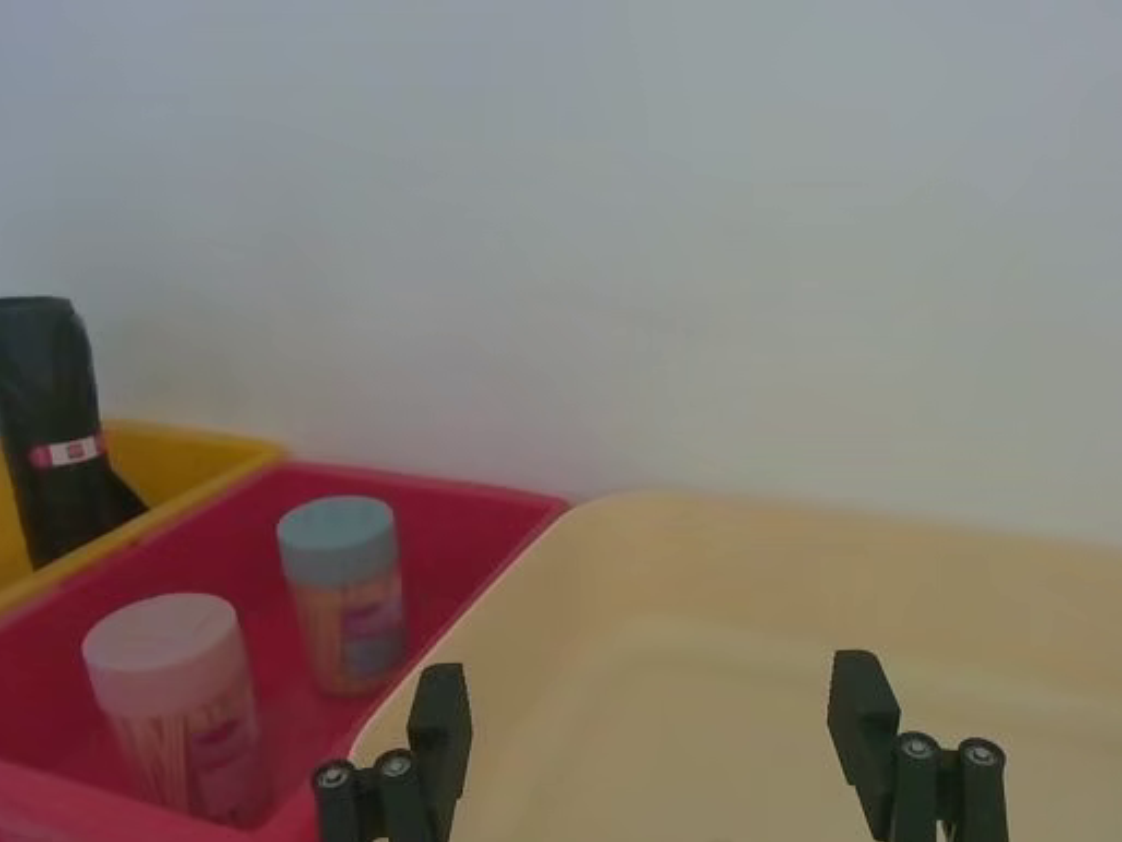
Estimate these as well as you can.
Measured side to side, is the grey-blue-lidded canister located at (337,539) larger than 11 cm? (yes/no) No.
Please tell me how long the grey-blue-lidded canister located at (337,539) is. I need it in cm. It's about 8.7 cm long.
